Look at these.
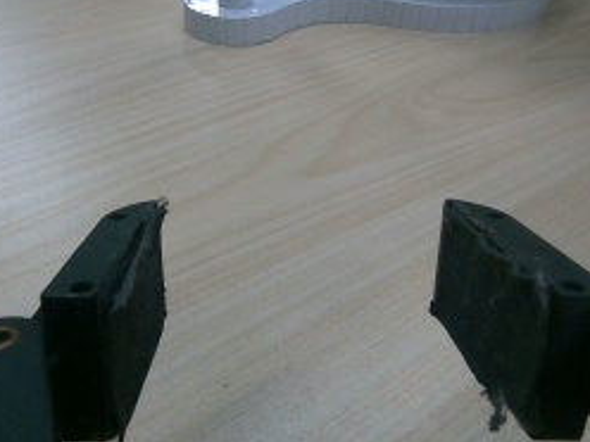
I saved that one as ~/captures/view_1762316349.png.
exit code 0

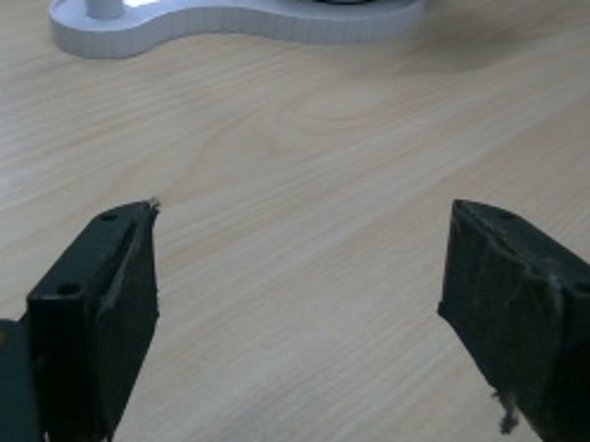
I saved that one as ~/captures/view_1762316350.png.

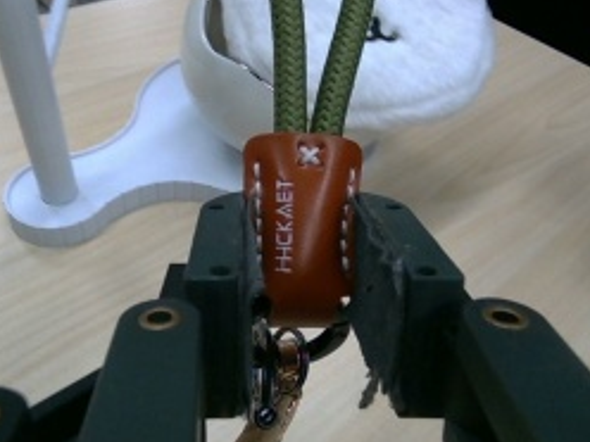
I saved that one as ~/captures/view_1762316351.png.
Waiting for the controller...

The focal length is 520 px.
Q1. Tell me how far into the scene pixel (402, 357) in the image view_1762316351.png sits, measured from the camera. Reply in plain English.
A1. Estimated at 8.0 cm.

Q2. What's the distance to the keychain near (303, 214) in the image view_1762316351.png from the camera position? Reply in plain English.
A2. Around 10.1 cm.

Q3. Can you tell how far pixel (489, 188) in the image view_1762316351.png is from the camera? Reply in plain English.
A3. Roughly 35.6 cm from the viewpoint.

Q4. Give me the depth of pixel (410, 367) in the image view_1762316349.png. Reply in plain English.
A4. 14.1 cm from the camera.

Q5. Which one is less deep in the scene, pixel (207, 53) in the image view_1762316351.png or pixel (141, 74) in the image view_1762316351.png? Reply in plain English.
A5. Pixel (207, 53) in the image view_1762316351.png is in front.

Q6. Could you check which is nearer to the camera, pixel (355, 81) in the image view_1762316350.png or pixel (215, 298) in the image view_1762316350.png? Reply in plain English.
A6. Pretty sure it's pixel (215, 298) in the image view_1762316350.png.

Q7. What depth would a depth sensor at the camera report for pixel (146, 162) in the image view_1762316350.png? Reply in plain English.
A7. 20.7 cm from the camera.

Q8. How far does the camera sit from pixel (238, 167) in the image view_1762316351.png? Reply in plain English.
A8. Maybe 31.1 cm.

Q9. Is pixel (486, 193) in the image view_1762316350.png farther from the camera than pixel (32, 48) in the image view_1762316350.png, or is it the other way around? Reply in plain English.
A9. Looks like pixel (32, 48) in the image view_1762316350.png.

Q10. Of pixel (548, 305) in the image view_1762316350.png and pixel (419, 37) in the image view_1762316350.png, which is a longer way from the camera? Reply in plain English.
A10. Pixel (419, 37) in the image view_1762316350.png is more distant.

